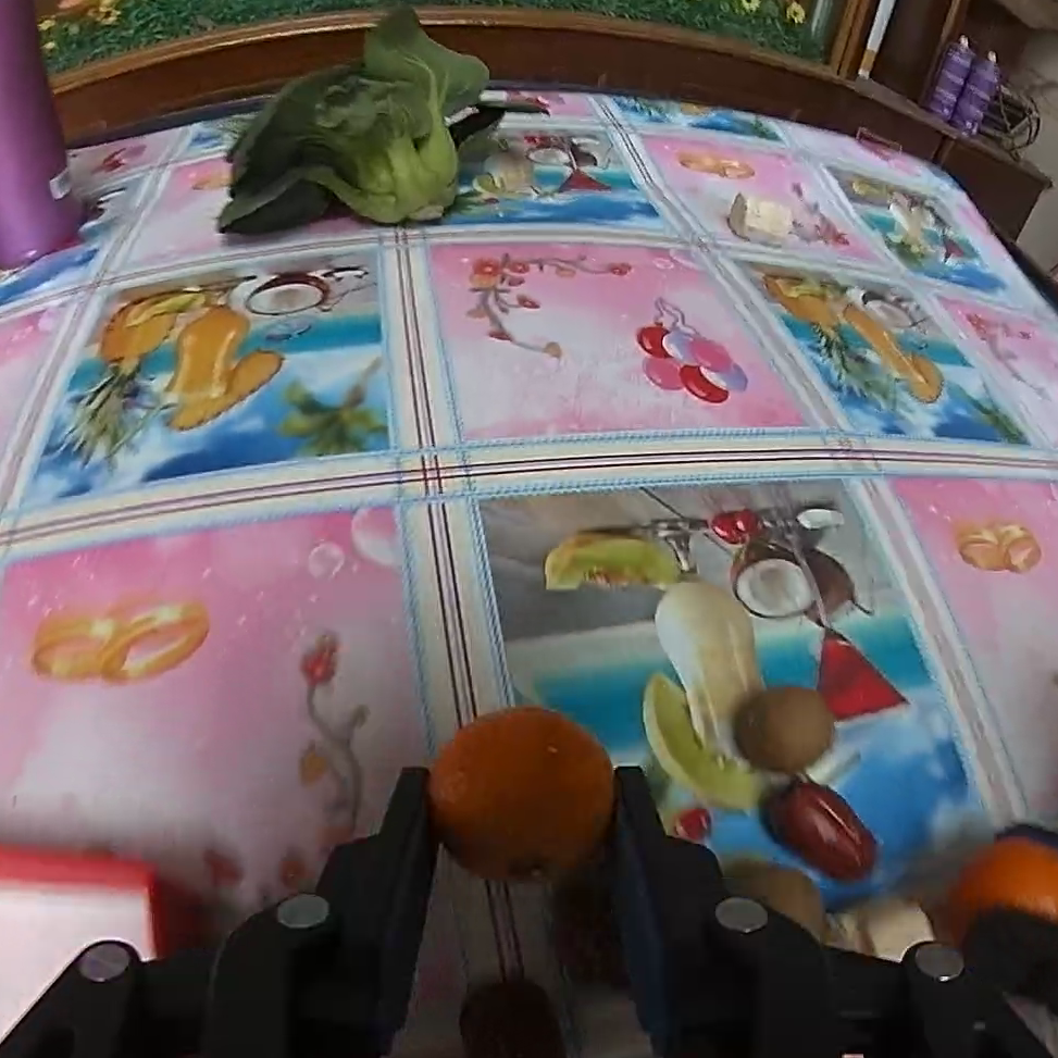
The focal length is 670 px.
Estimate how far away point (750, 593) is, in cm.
17.8
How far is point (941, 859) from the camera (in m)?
0.143
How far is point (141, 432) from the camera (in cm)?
18.8
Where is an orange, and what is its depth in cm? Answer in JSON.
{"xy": [521, 789], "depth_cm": 10.3}
